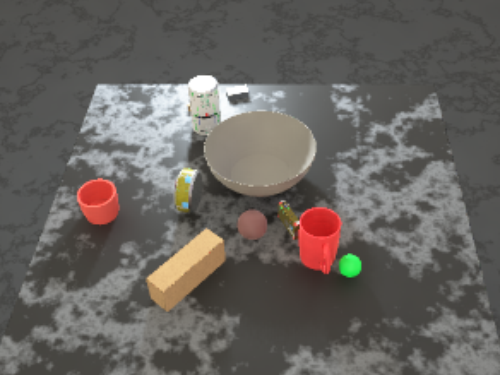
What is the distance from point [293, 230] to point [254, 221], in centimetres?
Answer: 7.8 cm
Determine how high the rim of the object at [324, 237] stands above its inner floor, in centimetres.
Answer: 8.7 cm
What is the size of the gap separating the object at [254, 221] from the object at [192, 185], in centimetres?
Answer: 9.4 cm
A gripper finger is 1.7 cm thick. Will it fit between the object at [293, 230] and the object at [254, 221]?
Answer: yep
